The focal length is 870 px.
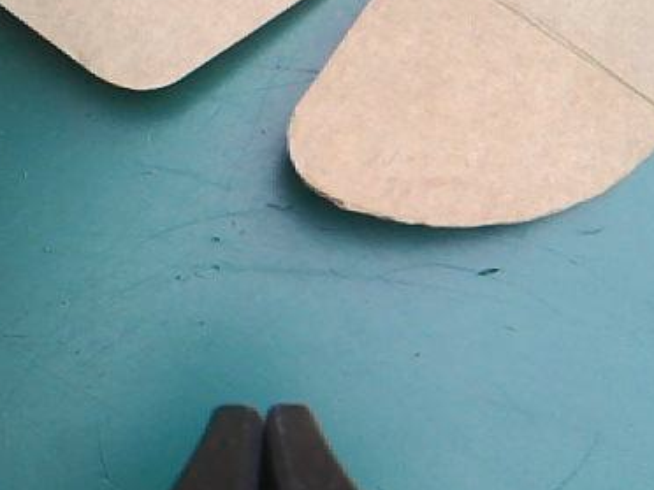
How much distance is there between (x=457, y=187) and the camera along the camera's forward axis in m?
0.259

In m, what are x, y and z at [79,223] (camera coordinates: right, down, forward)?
(-0.073, -0.006, 0.253)

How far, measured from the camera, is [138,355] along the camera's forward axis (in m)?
0.250

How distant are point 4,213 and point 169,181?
1.96 inches

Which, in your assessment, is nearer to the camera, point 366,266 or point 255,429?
point 255,429

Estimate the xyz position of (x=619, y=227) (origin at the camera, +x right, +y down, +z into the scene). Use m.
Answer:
(0.087, -0.005, 0.270)

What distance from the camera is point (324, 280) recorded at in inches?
10.19

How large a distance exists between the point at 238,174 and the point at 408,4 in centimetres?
7.3

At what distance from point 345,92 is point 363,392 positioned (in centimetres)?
8.9

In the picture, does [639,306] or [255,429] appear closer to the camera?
[255,429]

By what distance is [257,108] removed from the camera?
0.262 metres

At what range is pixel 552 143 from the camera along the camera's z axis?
26.4cm

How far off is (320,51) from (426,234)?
0.064 metres

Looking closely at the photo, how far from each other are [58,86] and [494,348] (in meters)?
0.152

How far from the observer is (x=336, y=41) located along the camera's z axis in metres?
0.267

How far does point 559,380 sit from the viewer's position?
26.3 cm

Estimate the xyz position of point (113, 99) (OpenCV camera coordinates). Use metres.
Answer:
(-0.064, -0.044, 0.258)

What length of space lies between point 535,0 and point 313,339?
122 mm

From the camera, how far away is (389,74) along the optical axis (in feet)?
0.858

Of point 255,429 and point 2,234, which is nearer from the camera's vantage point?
point 255,429

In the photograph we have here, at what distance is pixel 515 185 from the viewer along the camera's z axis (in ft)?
0.856
